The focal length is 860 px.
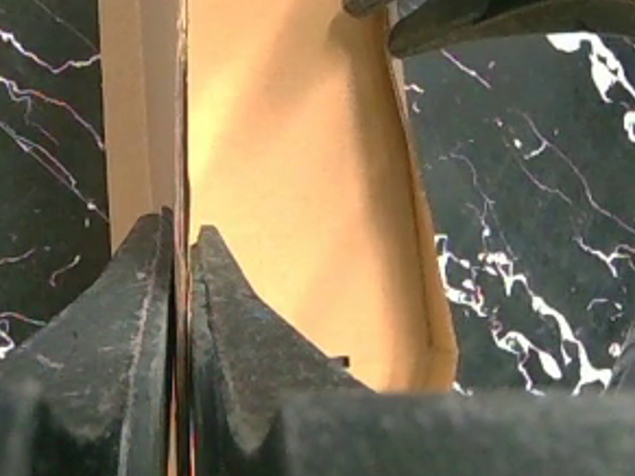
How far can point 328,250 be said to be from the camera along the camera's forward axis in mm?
327

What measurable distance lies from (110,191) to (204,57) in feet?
0.20

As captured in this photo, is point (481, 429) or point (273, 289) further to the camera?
point (273, 289)

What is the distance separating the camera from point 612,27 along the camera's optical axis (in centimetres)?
25.7

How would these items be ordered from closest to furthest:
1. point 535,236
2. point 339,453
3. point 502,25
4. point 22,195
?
point 339,453
point 22,195
point 502,25
point 535,236

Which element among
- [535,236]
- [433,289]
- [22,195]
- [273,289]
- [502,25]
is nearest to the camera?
[22,195]

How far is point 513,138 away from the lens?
1.277 ft

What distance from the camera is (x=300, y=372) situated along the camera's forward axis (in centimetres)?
8.5

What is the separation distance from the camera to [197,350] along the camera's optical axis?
0.09 metres

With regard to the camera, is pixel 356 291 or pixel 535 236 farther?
pixel 535 236

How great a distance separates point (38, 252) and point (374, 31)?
16.3 cm

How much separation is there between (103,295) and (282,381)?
0.108 ft

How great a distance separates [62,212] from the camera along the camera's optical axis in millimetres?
270

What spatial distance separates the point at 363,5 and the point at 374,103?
4.7 centimetres

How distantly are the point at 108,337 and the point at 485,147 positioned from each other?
0.30 meters

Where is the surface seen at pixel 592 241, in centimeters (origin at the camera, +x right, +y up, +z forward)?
(12.4, 0.0, 41.4)

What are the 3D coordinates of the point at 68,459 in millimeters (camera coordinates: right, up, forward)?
(-12, -11, 42)

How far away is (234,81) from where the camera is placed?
1.008 ft

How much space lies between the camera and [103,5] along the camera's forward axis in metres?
0.28

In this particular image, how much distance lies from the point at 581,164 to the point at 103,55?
237 mm

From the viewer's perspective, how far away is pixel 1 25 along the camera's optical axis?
259 mm

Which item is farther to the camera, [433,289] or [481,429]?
[433,289]

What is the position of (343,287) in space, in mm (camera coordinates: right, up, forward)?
(9, -18, 330)
